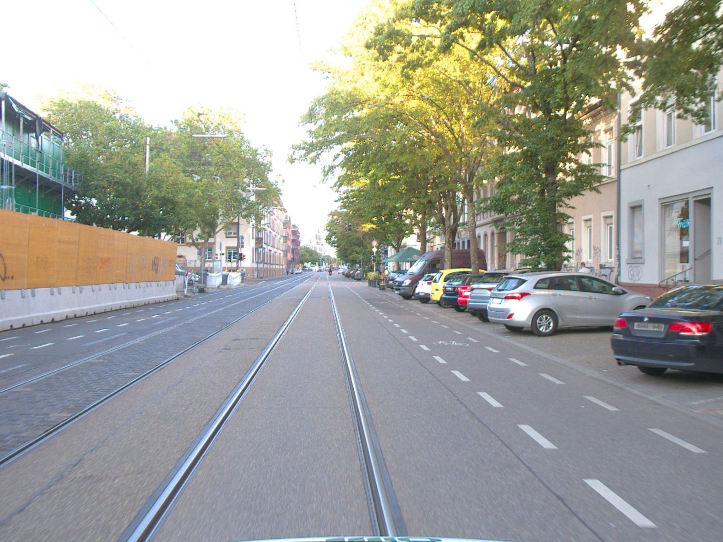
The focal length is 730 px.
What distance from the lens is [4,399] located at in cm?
869

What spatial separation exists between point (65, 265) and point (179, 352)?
446 inches

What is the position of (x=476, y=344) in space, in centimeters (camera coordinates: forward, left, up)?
(1589, -248, -152)

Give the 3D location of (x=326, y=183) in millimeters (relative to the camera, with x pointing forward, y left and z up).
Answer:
(41592, 1983, 4750)

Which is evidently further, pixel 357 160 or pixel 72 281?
pixel 357 160

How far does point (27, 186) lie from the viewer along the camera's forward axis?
1504 inches

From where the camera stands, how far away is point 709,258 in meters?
21.9

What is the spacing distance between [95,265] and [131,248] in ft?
15.6

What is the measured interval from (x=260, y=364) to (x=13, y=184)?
95.2ft

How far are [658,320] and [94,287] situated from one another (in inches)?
823

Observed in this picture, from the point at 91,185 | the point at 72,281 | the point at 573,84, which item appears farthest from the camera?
the point at 91,185

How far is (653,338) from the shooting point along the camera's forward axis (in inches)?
402

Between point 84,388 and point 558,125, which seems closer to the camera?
point 84,388

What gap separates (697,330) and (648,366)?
0.83 meters

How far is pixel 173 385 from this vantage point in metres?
9.80

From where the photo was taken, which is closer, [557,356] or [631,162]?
[557,356]

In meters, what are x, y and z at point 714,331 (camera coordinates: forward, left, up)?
(9.73, -4.65, -0.76)

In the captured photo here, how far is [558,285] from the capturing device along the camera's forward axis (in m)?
19.4

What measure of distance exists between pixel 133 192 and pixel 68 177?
15.1 feet

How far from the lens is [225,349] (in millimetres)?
14304

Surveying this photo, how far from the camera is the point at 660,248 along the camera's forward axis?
24039 mm

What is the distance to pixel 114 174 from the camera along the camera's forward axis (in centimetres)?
4545

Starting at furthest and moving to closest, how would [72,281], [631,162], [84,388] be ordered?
[631,162] → [72,281] → [84,388]
